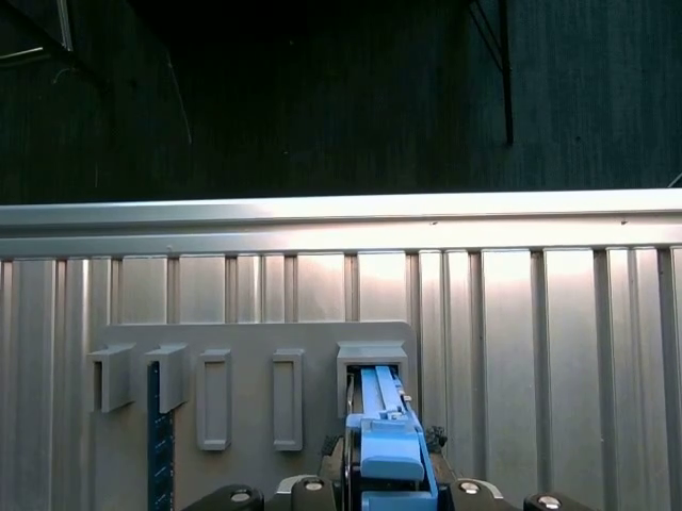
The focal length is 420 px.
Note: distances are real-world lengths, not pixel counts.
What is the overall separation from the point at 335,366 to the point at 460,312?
8.7 cm

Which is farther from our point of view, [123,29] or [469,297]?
[123,29]

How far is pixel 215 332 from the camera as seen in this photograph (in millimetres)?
267

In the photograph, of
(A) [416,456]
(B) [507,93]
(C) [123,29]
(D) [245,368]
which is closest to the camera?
(A) [416,456]

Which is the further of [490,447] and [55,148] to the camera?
[55,148]

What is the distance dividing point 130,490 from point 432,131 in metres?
0.960

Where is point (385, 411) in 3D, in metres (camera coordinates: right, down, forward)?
(0.016, 0.056, 0.156)

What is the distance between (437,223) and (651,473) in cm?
20.3

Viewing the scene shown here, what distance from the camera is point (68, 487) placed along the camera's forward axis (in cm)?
27.3

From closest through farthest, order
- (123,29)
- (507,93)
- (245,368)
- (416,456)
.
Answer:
(416,456) → (245,368) → (507,93) → (123,29)

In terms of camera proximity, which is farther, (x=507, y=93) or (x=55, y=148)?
(x=55, y=148)

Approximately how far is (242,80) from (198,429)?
100.2 cm

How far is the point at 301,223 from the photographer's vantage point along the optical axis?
276mm

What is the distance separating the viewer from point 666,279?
0.266 metres

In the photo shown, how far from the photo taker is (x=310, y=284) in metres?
0.273

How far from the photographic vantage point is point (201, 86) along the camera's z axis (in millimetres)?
1076

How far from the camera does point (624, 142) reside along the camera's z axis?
99.8 cm

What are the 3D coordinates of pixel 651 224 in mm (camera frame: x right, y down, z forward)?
(198, -23, 266)

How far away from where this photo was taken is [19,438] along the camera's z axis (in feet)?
0.905

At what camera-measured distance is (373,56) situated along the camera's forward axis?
105.4cm

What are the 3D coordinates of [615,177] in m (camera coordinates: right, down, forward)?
(0.654, -0.198, 0.994)

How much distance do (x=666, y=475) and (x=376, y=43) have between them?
3.461 ft

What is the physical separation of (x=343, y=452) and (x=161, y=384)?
158mm
